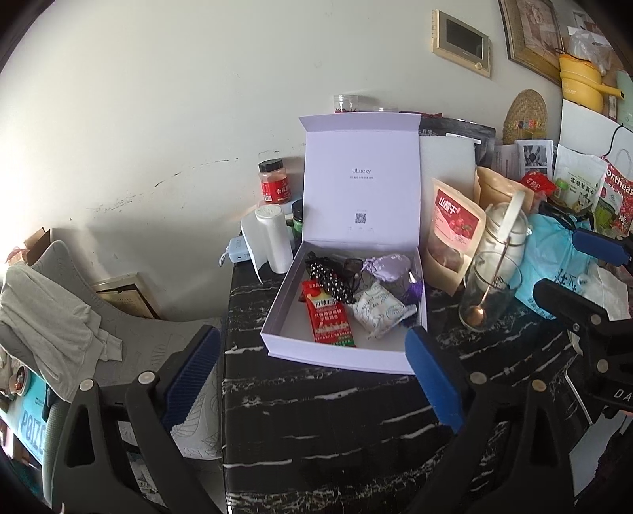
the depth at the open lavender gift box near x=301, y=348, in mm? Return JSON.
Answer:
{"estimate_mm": 309}
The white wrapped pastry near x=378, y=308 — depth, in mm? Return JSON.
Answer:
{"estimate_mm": 336}
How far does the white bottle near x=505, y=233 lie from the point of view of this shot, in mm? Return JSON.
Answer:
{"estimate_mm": 289}
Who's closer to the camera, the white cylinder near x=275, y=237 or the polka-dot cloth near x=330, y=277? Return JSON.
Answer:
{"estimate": "polka-dot cloth"}
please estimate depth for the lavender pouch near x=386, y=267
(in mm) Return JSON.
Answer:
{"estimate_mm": 364}
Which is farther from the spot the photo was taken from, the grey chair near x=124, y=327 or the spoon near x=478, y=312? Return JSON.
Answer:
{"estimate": "grey chair"}
